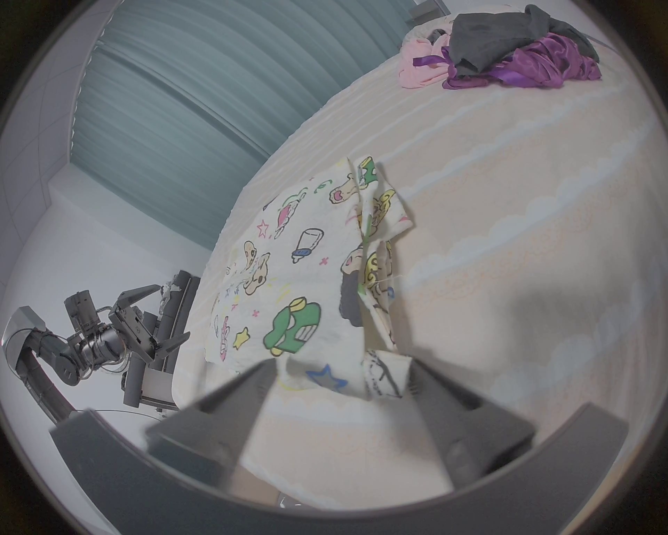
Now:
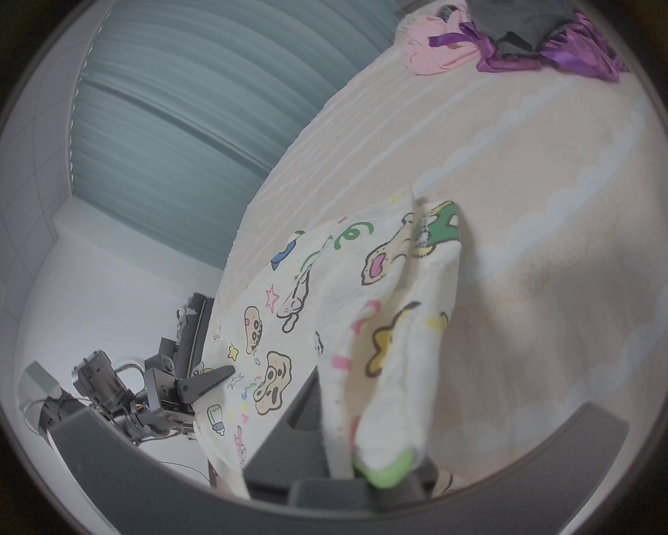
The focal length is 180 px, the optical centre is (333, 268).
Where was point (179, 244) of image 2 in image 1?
[170, 220]
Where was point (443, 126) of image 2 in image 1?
[401, 127]
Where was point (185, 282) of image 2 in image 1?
[173, 259]
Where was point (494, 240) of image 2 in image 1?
[408, 186]
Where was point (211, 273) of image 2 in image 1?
[199, 252]
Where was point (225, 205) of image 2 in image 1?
[220, 184]
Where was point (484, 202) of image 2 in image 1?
[408, 169]
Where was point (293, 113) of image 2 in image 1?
[297, 104]
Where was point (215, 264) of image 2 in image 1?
[203, 243]
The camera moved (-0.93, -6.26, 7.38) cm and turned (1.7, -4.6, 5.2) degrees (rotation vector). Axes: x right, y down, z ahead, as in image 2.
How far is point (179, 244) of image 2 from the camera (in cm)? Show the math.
Same point in image 1: (170, 220)
Lens distortion: too large to triangulate
Depth by eye ≈ 178.3 cm
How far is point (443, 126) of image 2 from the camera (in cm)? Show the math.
Same point in image 1: (401, 127)
Lens distortion: too large to triangulate
Depth by eye ≈ 12.2 cm
